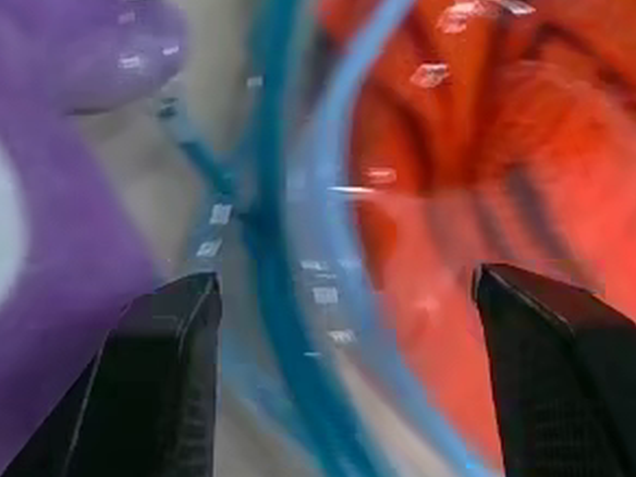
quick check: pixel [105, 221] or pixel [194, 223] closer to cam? Pixel [105, 221].
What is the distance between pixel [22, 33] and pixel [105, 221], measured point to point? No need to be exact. 3 centimetres.
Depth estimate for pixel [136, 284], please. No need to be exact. 10 centimetres.
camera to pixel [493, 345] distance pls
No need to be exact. 10 centimetres.
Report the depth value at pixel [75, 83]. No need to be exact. 11 centimetres.
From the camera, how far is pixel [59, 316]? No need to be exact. 10 centimetres.
